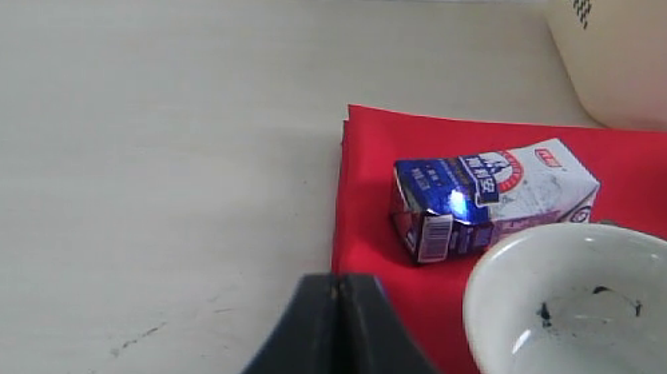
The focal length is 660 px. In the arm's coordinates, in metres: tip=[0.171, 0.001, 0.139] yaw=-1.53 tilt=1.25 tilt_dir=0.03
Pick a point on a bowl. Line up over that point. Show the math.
Bowl: pixel (620, 351)
Where the gripper would land: below the image
Gap right in the image ≈ 0.134 m
Gap up in the image ≈ 0.108 m
Image right, in the arm's axes = (cos(yaw), sin(yaw)) = (cos(-1.53), sin(-1.53)) = (0.041, -0.999)
Image up, in the arm's axes = (-sin(yaw), cos(yaw)) = (0.999, 0.041)
Move = gap right · image right + gap up · image up = 0.134 · (0.041, -0.999) + 0.108 · (0.999, 0.041) = (0.113, -0.129) m
New position = tip + move = (0.171, 0.001) + (0.113, -0.129) = (0.284, -0.128) m
Length of the move = √(0.113² + (-0.129)²) = 0.171 m
Already lined up (within 0.02 m)? 0.171 ≥ 0.02, so no
